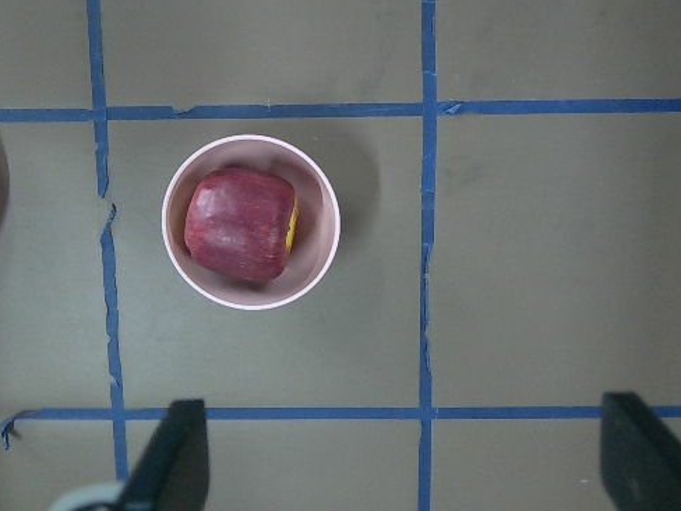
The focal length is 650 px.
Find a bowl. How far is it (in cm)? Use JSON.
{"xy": [254, 151], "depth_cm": 45.9}
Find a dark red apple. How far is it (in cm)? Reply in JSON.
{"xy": [242, 211], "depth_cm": 42.5}
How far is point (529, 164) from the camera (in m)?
0.48
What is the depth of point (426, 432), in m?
0.51
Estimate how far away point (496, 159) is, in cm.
47.8
